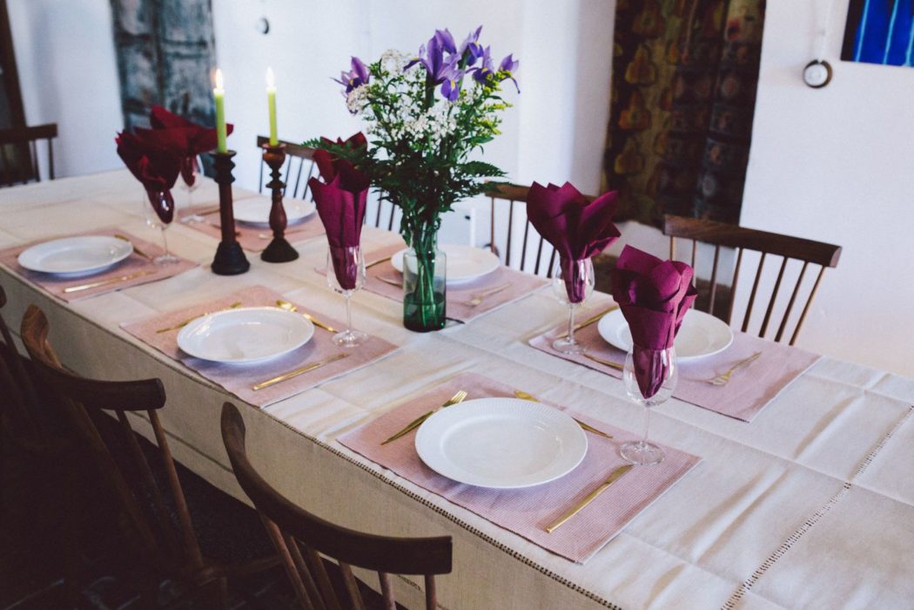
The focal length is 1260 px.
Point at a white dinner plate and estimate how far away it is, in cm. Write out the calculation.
Pixel: (501, 443)
Endpoints: (416, 442), (586, 445)
Span in pixels = √((586 - 416)² + (445 - 442)²) = 170 px
True span ≈ 27.9 cm
Depth = focal length · true span / span in pixels = 1260 · 27.9 / 170 = 206.8 cm
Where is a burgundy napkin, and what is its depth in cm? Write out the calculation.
Pixel: (341, 210)
Endpoints: (341, 143), (348, 289)
Span in pixels = √((348 - 341)² + (289 - 143)²) = 146 px
True span ≈ 27.2 cm
Depth = focal length · true span / span in pixels = 1260 · 27.2 / 146 = 234.7 cm
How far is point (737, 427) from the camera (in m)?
2.13
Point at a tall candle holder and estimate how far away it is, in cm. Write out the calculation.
Pixel: (226, 220)
Endpoints: (222, 152), (231, 274)
Span in pixels = √((231 - 222)² + (274 - 152)²) = 122 px
True span ≈ 27.7 cm
Depth = focal length · true span / span in pixels = 1260 · 27.7 / 122 = 286.1 cm
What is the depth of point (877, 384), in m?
2.28
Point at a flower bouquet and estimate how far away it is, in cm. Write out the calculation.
Pixel: (425, 147)
Endpoints: (412, 328), (436, 32)
Span in pixels = √((436 - 412)² + (328 - 32)²) = 297 px
True span ≈ 53.9 cm
Depth = focal length · true span / span in pixels = 1260 · 53.9 / 297 = 228.7 cm
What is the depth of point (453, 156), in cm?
229.1
